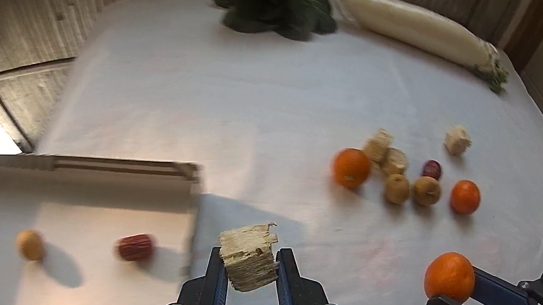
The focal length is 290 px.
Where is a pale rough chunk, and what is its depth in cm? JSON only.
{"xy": [247, 256], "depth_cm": 10.6}
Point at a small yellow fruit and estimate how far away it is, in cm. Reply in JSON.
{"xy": [29, 242], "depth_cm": 16.9}
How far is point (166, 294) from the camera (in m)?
0.181
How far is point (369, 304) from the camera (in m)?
0.187
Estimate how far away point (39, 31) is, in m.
0.523
